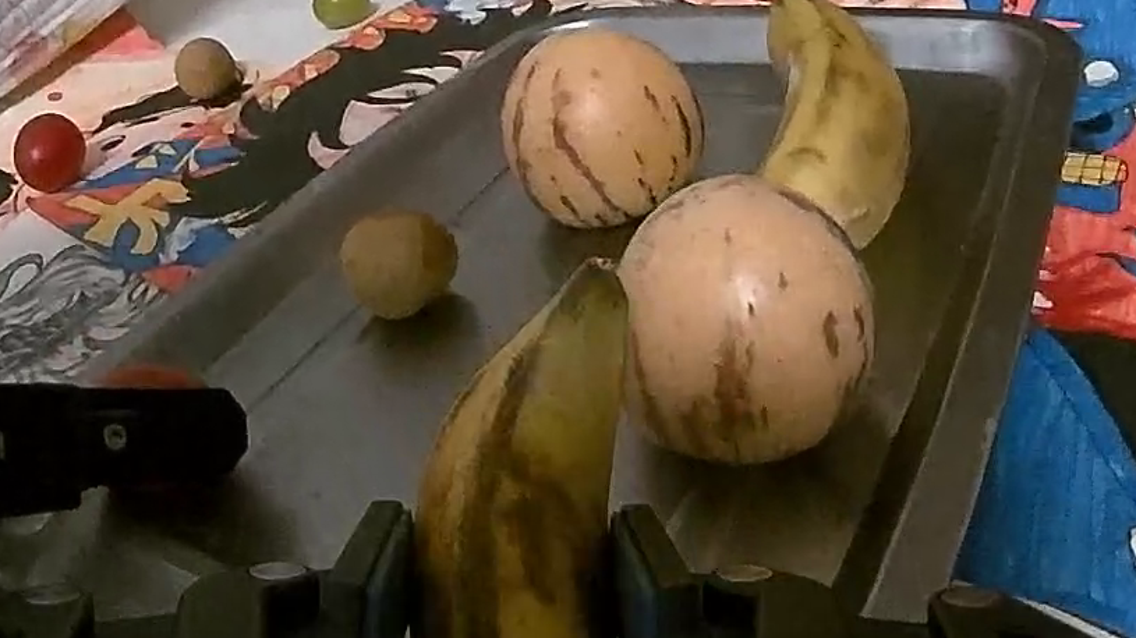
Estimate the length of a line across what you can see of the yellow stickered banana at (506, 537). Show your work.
Real size ≈ 2.2 cm
Opposite edges: (416, 542), (604, 532)
Size in the image = √((604 - 416)² + (542 - 532)²) = 188 px
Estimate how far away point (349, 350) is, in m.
0.261
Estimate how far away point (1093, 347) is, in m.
0.191
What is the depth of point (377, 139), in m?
0.332
